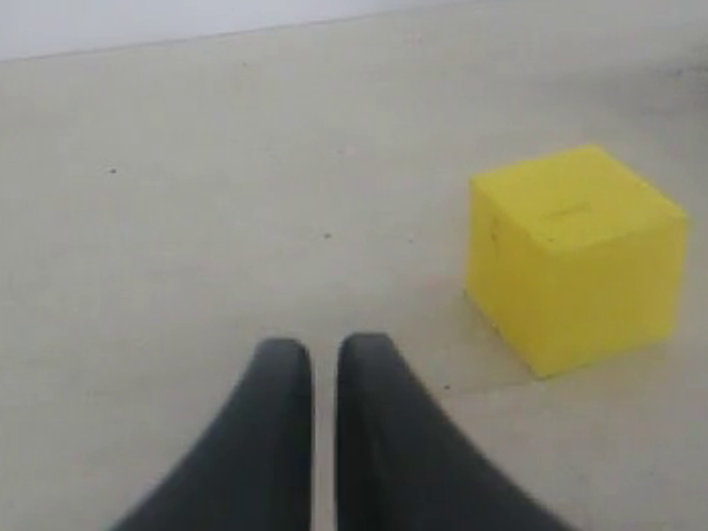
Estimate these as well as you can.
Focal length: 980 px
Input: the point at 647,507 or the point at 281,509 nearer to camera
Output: the point at 281,509
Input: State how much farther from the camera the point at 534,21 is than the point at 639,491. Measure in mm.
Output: about 313 millimeters
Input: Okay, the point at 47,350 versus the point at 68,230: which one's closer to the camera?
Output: the point at 47,350
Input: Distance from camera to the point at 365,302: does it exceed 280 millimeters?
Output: yes
